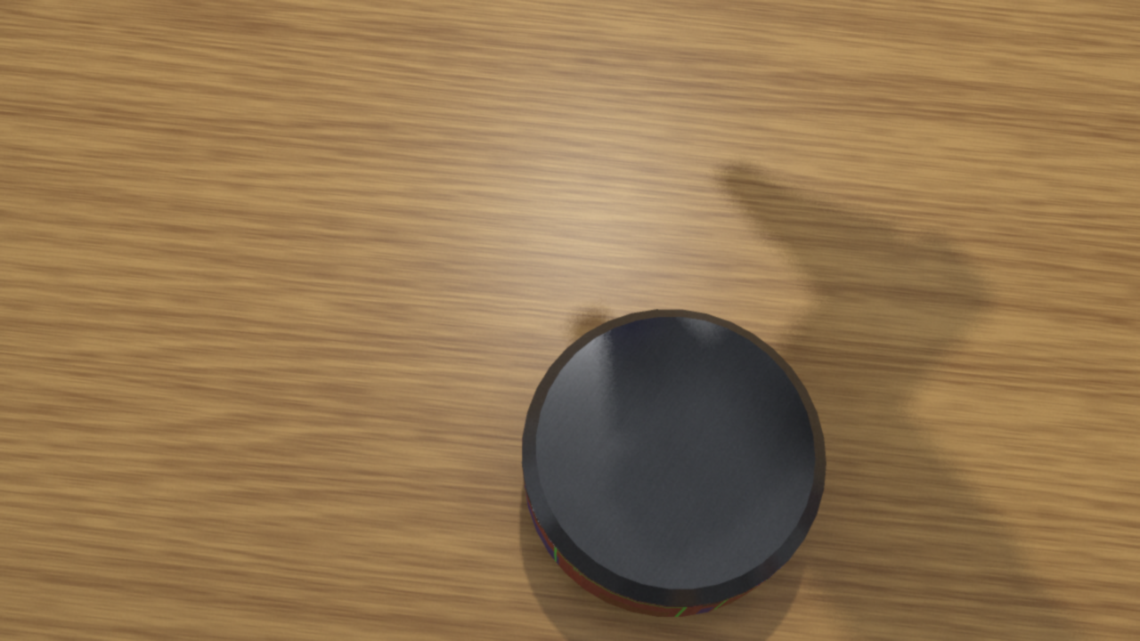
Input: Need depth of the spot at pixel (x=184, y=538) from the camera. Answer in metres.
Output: 0.319 metres
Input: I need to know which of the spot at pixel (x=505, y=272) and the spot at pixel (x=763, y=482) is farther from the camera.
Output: the spot at pixel (x=505, y=272)
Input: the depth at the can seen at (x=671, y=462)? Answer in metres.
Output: 0.293 metres
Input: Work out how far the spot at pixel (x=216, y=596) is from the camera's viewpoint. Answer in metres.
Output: 0.313 metres
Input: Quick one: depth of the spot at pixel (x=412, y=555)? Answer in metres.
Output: 0.318 metres
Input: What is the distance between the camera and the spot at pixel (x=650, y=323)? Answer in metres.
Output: 0.308 metres
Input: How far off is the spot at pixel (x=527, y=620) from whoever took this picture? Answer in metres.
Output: 0.311 metres
